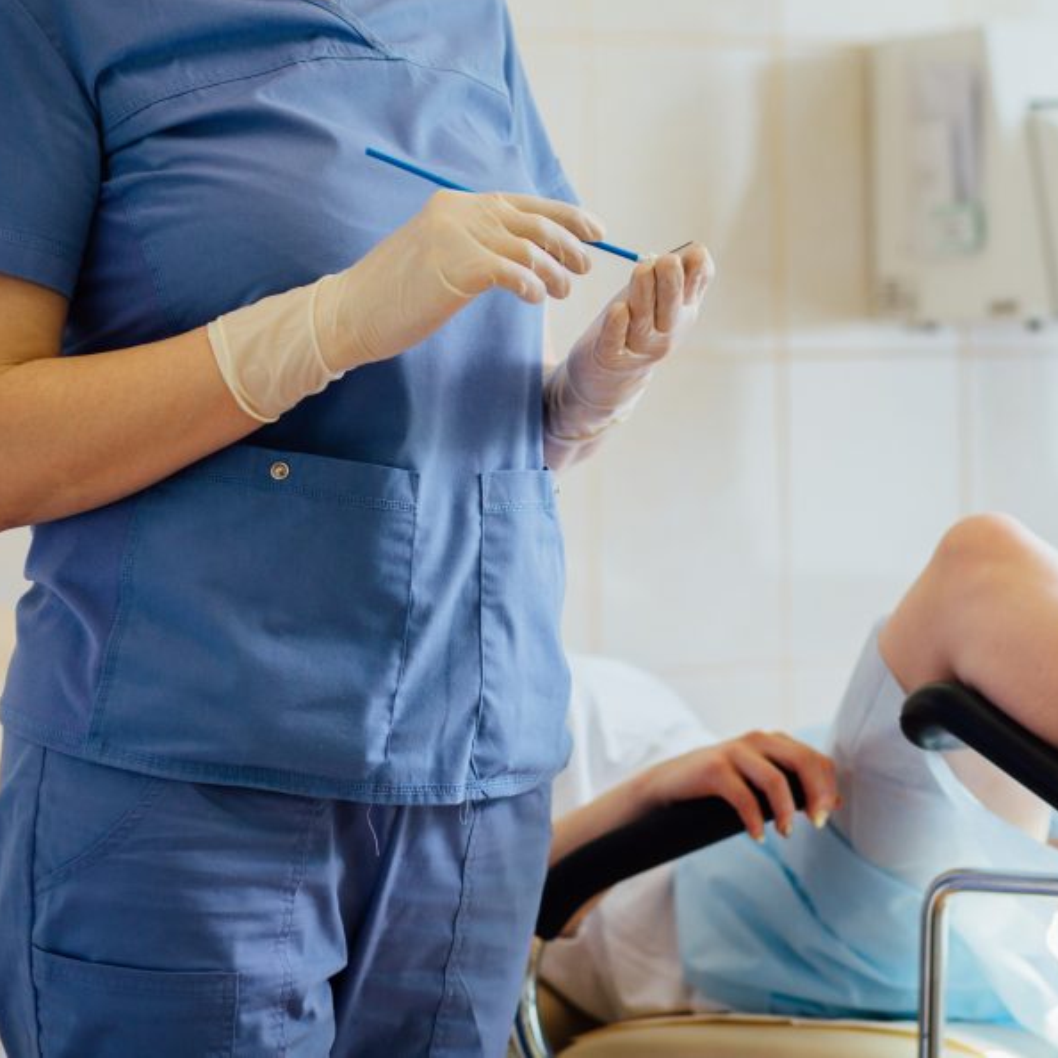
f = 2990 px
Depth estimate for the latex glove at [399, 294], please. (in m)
approximately 1.84 m

